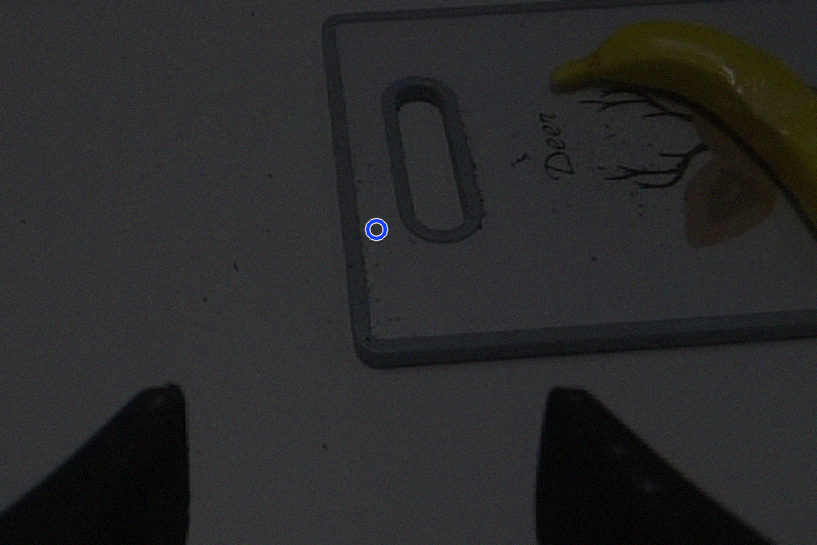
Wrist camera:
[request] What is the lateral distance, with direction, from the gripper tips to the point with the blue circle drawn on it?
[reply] Something like 10 mm to the right.
